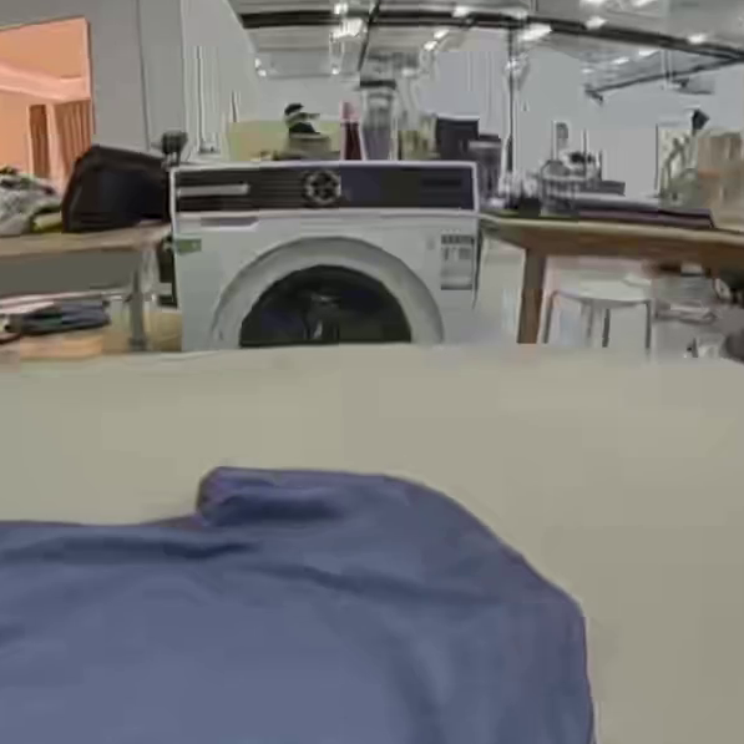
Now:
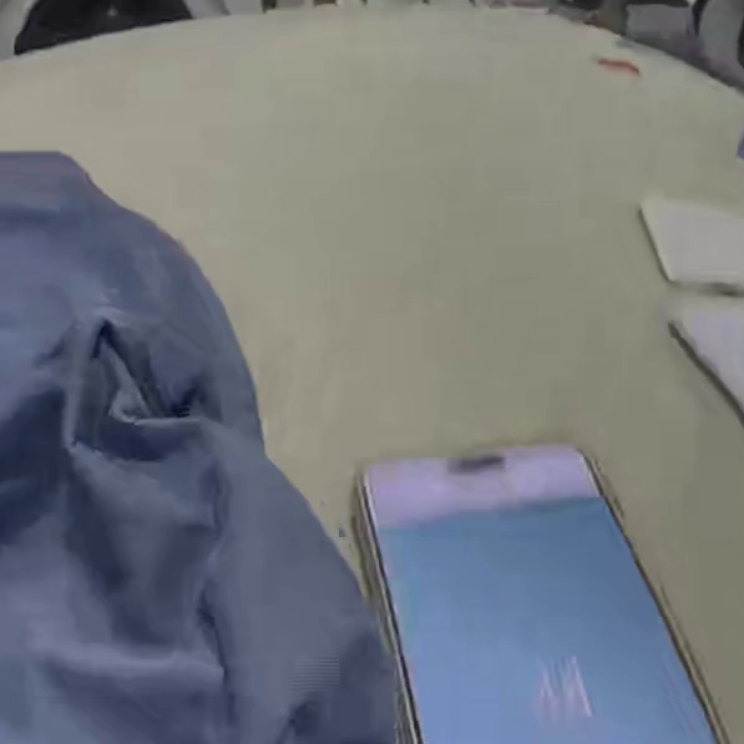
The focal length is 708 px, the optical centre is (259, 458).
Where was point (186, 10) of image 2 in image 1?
[406, 322]
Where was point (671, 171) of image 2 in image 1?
out of view
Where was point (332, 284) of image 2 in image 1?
[632, 739]
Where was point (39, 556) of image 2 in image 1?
out of view
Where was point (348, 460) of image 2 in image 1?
out of view
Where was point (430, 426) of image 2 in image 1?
out of view
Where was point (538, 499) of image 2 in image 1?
out of view
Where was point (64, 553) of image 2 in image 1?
out of view
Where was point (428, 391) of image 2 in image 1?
out of view
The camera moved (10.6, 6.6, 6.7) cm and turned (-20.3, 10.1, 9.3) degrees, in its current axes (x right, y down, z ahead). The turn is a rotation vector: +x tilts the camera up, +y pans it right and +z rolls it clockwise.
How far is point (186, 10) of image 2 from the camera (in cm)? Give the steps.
Same point in image 1: (406, 322)
Lens distortion: too large to triangulate
Depth by eye ~ 114.4 cm
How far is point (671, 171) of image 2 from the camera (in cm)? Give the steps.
Same point in image 1: out of view, so can't triangulate
Depth by eye ~ 37.4 cm
